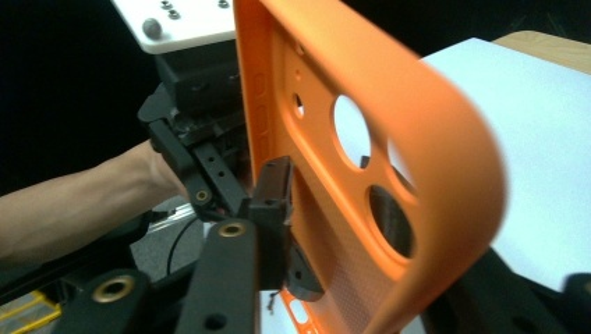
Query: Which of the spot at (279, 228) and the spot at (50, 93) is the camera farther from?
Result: the spot at (50, 93)
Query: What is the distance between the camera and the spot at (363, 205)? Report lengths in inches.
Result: 3 inches
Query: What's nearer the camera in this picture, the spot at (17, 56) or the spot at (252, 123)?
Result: the spot at (252, 123)
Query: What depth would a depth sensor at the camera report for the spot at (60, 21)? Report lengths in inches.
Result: 18 inches
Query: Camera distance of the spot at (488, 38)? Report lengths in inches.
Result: 54 inches
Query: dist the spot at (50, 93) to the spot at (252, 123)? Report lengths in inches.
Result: 22 inches
